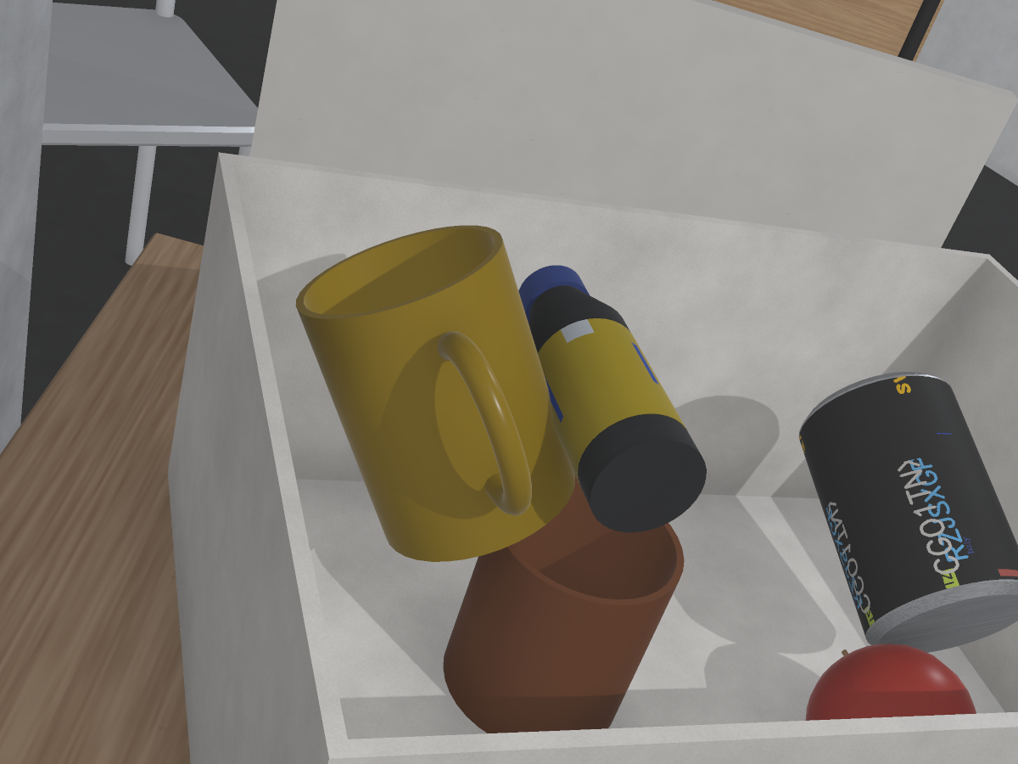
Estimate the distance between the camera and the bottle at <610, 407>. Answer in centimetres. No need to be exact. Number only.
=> 45
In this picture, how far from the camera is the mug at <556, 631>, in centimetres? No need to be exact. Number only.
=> 48
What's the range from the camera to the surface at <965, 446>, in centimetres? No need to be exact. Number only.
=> 55
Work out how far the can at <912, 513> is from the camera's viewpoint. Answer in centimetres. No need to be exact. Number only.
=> 53
